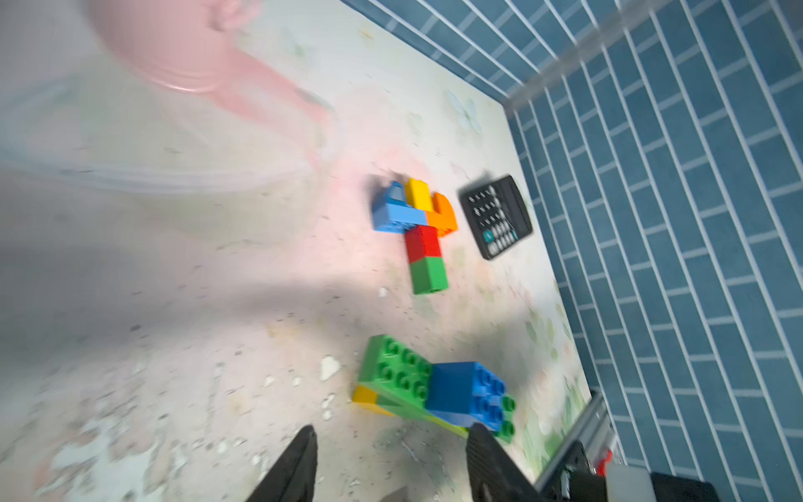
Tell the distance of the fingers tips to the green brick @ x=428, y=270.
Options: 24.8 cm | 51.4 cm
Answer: 24.8 cm
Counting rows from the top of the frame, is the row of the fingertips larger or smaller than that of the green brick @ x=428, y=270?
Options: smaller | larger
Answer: larger
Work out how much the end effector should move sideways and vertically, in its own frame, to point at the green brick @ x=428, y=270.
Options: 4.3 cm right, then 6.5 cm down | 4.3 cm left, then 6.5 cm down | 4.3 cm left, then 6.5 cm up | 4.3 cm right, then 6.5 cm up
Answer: 4.3 cm right, then 6.5 cm down
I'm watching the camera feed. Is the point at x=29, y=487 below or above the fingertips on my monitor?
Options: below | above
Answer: below
